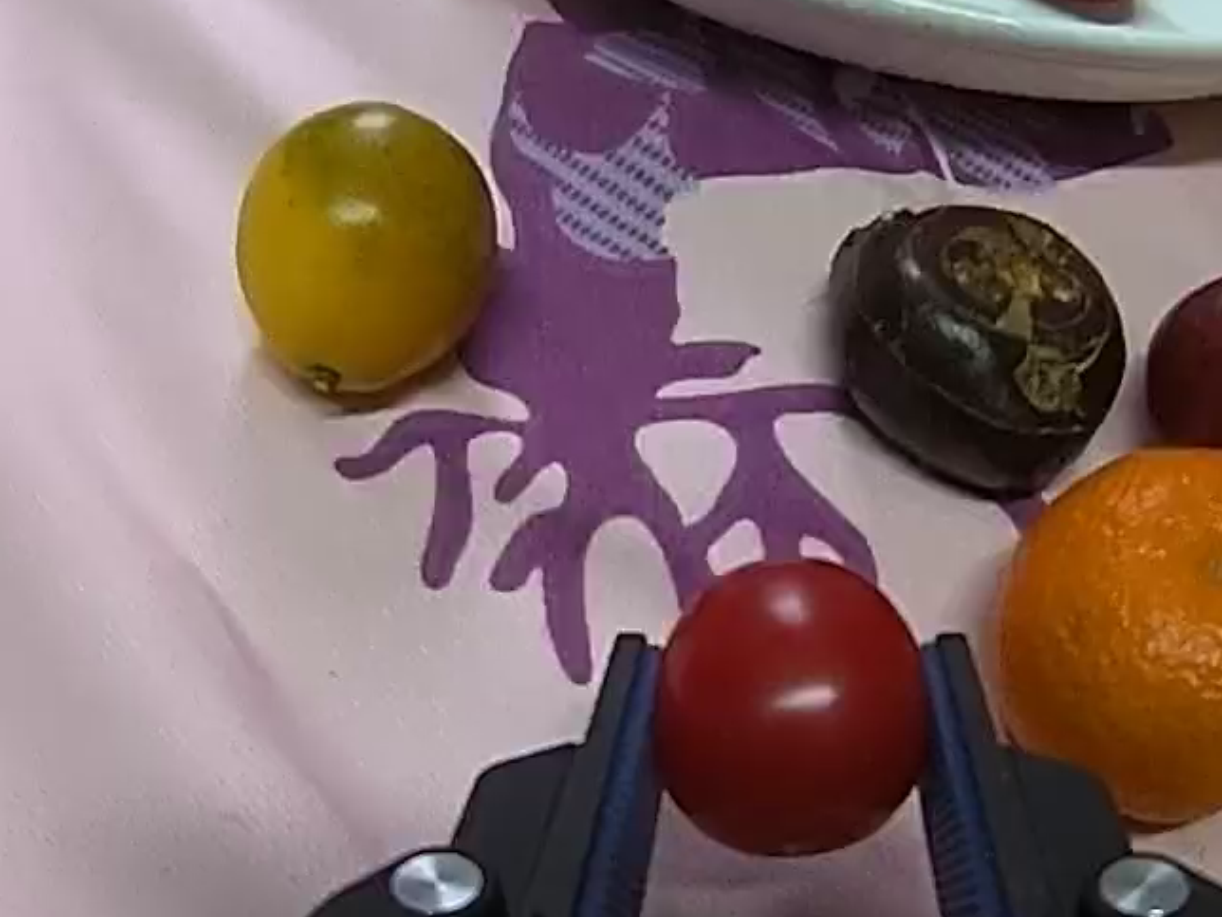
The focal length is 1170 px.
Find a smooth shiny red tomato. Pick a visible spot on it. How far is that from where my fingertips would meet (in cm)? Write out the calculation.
Where the fingertips would meet: pixel (780, 672), depth ≈ 13.1 cm
Smooth shiny red tomato: pixel (790, 707), depth ≈ 10.3 cm
Forward = object depth - fingertip depth = 10.3 - 13.1 = -2.8 cm
Right of the fingertips ≈ 0.1 cm
Down from the fingertips ≈ -0.4 cm
Straight-line distance = sqrt(forward^2 + right^2 + down^2) = sqrt((-2.8)^2 + 0.1^2 + (-0.4)^2) = 2.8 cm
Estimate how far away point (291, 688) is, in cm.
13.4
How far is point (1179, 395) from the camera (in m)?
0.163
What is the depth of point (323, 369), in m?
0.152
